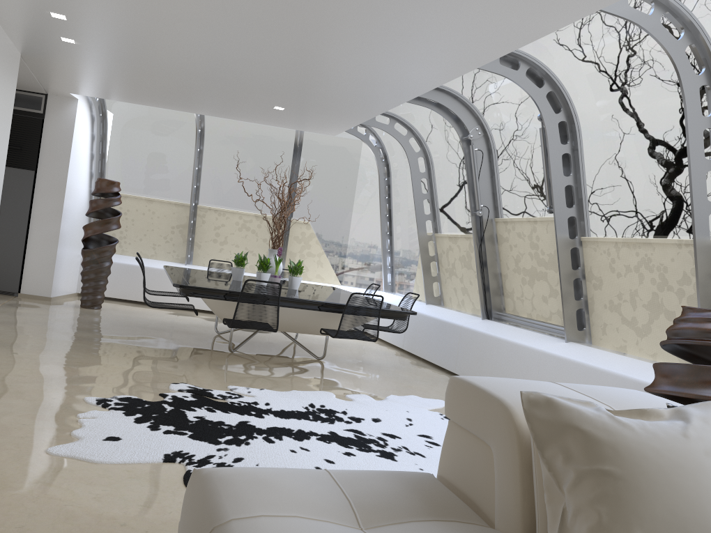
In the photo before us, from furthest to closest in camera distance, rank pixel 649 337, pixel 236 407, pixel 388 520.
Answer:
pixel 649 337 → pixel 236 407 → pixel 388 520

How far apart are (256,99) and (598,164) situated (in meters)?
3.88

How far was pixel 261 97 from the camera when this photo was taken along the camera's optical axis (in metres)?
7.08

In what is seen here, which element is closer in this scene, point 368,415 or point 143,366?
point 368,415

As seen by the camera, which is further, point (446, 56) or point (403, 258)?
point (403, 258)

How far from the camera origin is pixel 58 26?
5.54m

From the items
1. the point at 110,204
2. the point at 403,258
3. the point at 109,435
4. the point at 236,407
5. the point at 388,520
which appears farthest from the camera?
the point at 403,258

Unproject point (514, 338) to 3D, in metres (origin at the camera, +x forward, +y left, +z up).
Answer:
(6.31, -1.63, -0.74)

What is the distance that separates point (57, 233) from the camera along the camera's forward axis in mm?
8793

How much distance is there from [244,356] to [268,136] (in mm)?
4348

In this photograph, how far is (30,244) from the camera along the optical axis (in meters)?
8.76

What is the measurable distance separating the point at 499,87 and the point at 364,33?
2.19 meters

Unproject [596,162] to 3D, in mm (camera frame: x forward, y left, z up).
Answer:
(5580, -2174, 938)

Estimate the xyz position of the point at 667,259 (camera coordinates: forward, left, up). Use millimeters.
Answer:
(4903, -2474, 55)

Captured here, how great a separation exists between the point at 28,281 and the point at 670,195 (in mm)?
8161

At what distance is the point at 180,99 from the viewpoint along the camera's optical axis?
25.6 feet

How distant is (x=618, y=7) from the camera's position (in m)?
4.01

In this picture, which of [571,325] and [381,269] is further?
[381,269]

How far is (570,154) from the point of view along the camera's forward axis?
227 inches

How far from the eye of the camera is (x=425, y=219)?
872cm

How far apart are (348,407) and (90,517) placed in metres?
2.68

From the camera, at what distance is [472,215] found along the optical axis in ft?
23.7

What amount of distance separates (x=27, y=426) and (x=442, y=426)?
291 centimetres
